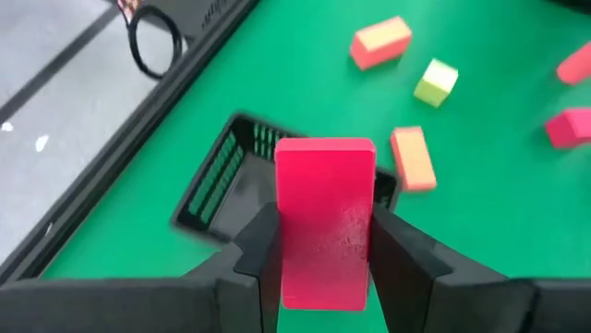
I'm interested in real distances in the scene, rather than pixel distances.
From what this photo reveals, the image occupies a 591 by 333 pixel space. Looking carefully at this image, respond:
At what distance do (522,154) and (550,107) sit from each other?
7.6 centimetres

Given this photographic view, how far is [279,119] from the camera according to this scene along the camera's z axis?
0.315 m

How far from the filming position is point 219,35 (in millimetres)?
332

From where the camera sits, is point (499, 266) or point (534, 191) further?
point (534, 191)

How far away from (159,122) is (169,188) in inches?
2.85

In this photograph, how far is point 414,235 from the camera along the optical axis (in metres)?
0.078

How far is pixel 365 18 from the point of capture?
370mm

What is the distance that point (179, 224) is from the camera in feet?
0.733

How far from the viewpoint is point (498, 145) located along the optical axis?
1.021ft

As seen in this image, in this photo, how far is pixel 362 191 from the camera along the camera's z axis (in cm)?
9.4

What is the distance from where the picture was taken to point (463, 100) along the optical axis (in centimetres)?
33.0

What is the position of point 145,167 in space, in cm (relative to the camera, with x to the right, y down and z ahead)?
(-14.9, -0.1, 29.1)

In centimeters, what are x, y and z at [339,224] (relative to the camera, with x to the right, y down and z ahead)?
(1.4, 1.8, 9.8)

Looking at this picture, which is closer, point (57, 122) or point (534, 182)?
point (534, 182)

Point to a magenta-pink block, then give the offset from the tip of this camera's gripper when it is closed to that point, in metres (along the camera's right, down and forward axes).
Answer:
(324, 219), offset (-0.001, -0.003, -0.012)

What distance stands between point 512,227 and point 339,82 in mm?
225

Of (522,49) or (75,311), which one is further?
(522,49)

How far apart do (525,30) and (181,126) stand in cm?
43.1
